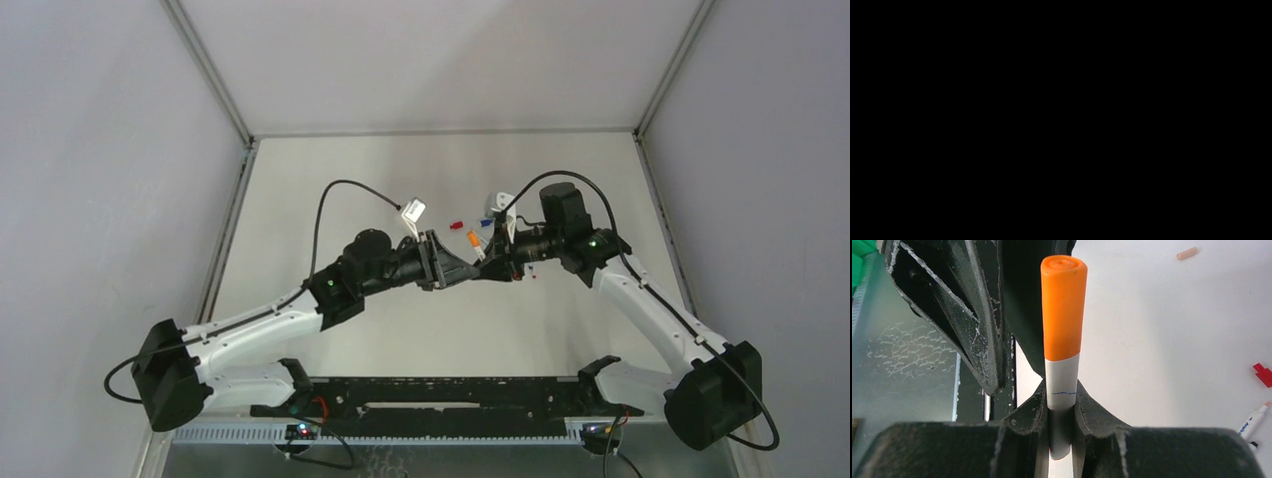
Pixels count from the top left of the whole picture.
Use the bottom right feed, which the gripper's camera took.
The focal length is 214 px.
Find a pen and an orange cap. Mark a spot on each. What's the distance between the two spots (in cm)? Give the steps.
Pen: at (1062, 384), depth ~ 8.4 cm
Orange cap: at (1063, 309), depth ~ 5.9 cm
Difference across the image ~ 2.4 cm
Depth difference = 8.4 - 5.9 = 2.5 cm
Distance = sqrt(difference across the image**2 + depth difference**2) = sqrt(2.4**2 + 2.5**2) = 3.5 cm
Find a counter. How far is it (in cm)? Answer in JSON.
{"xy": [1174, 339], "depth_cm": 34.4}
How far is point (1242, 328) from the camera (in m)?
0.323
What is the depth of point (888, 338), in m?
0.517
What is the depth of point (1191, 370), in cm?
32.2
